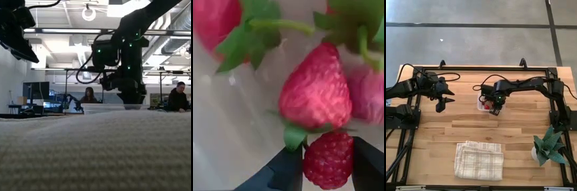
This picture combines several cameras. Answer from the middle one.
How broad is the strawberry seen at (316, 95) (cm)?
about 2.8cm
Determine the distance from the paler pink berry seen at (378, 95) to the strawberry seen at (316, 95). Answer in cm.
about 2.5cm
